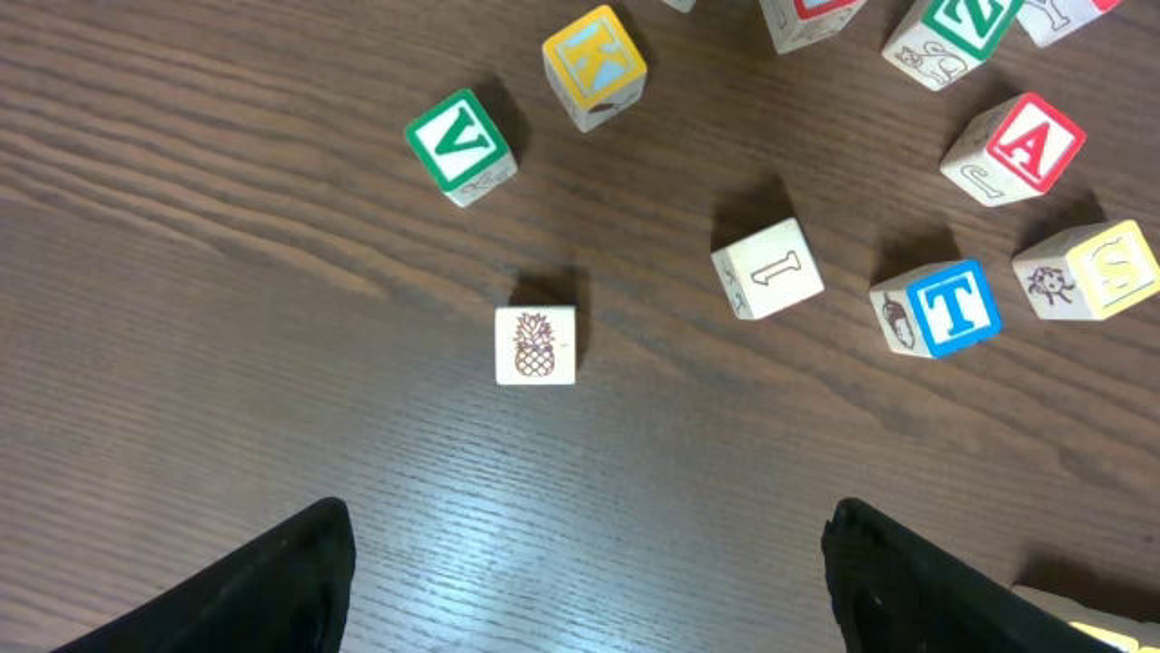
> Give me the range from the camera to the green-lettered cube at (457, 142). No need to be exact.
Around 22 centimeters
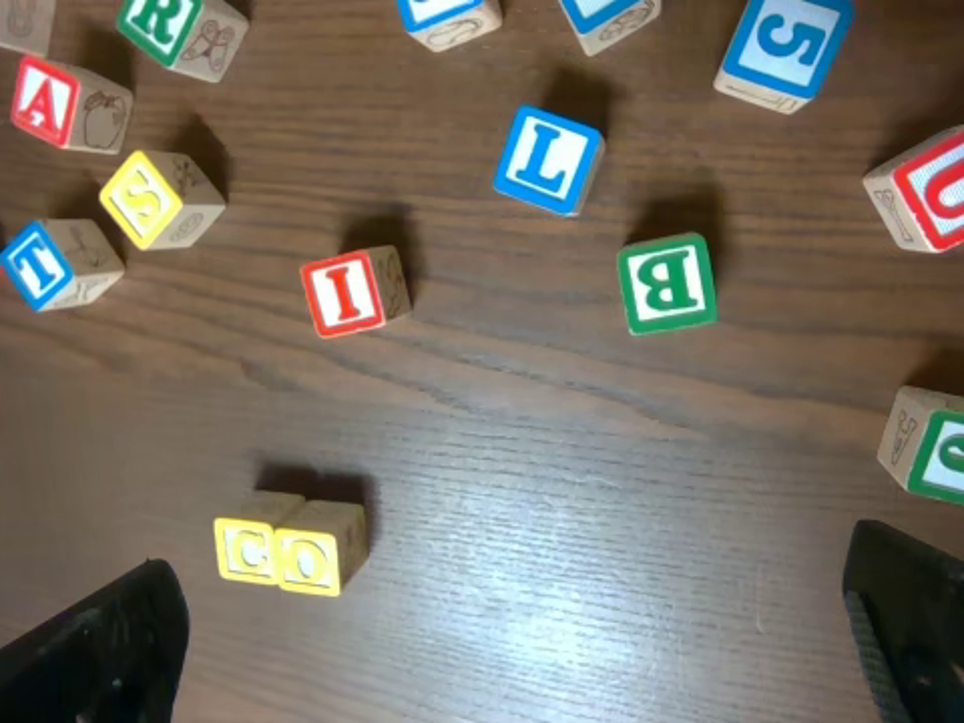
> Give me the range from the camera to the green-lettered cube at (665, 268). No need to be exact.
Around 22 centimeters
